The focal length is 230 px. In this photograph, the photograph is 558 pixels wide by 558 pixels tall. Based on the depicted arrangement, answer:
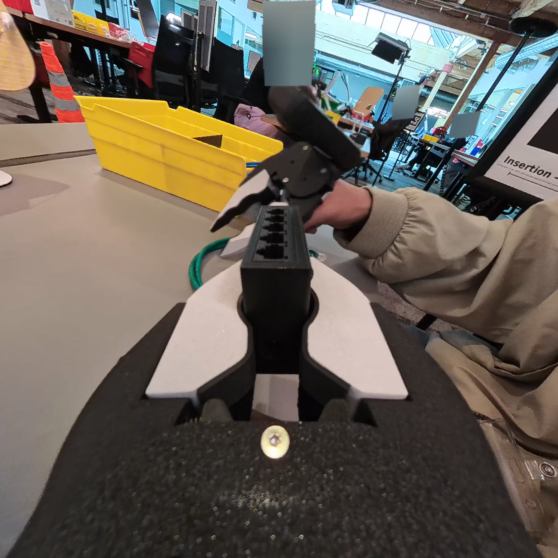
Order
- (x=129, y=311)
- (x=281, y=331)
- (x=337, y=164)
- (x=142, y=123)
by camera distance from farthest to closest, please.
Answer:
(x=142, y=123)
(x=337, y=164)
(x=129, y=311)
(x=281, y=331)

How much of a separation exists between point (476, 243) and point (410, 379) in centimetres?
33.4

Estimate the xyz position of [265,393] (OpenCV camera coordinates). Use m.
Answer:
(-0.011, 0.094, 0.193)

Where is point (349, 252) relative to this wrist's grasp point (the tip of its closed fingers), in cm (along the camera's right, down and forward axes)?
(12.8, -3.7, 27.6)

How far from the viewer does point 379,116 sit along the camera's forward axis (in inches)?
103.22

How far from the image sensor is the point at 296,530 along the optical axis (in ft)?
0.126

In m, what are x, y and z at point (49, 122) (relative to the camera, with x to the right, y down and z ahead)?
(-2.014, -1.375, 2.057)

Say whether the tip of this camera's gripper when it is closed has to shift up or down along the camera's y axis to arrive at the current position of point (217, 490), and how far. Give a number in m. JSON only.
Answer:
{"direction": "down", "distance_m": 0.048}

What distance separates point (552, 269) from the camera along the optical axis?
275mm

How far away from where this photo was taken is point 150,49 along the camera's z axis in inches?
91.25

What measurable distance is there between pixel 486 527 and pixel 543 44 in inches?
292.75

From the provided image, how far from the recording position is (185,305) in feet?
0.300

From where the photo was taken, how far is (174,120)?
0.520m

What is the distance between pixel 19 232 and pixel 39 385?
7.80 inches

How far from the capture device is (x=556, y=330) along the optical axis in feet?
0.799

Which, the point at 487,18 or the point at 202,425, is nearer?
the point at 202,425

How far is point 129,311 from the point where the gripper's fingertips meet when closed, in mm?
162

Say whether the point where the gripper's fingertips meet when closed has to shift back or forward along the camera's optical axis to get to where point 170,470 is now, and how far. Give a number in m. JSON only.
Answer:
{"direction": "back", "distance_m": 0.098}

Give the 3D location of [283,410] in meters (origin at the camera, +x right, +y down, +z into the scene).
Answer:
(0.004, 0.105, 0.187)

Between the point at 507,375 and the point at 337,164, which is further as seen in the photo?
the point at 507,375

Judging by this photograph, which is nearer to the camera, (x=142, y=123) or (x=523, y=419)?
(x=523, y=419)

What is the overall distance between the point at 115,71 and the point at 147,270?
17.359ft

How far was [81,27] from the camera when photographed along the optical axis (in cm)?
203.1

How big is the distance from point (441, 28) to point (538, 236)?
771.4 cm

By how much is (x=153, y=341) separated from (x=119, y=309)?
176 mm

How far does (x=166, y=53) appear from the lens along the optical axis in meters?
2.177

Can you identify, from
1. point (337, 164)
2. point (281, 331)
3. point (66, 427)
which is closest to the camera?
point (281, 331)
